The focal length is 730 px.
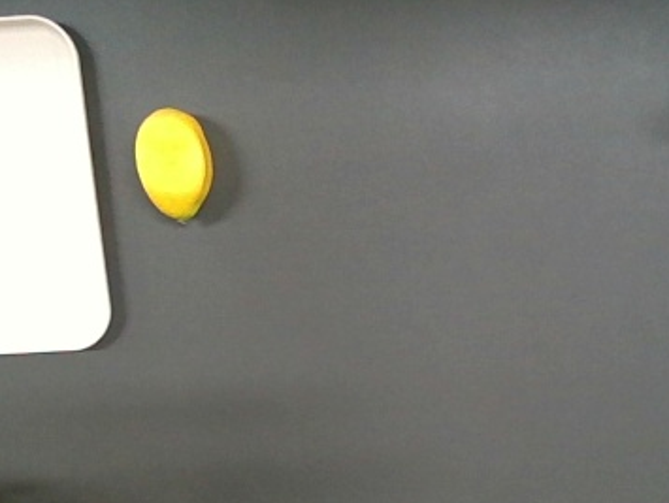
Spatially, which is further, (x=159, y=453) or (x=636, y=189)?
(x=159, y=453)

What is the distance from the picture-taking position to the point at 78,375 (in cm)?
63.8

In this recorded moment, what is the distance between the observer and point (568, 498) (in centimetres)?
61.5

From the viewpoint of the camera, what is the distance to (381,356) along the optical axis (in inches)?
24.22

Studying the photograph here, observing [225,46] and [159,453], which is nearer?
[225,46]

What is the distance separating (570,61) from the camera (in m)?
0.579

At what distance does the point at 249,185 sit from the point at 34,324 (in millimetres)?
218

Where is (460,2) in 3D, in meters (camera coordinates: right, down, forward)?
(0.100, -0.195, 0.581)

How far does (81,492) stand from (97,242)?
0.226 metres

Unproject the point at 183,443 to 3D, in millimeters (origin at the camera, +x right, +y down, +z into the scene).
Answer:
(-131, 169, 638)

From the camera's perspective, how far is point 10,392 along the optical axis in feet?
2.114

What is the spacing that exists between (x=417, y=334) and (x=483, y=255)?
0.285 ft

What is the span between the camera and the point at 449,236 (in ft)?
1.969

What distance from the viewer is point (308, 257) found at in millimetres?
611

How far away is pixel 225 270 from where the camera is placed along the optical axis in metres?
0.618

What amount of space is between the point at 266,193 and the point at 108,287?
15.5 cm

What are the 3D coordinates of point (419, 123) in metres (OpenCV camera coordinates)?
(0.069, -0.103, 0.593)

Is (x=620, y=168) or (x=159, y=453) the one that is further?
(x=159, y=453)

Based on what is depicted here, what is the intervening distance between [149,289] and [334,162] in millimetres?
188

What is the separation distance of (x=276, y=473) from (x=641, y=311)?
0.347m

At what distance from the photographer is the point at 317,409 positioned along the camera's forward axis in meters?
0.625
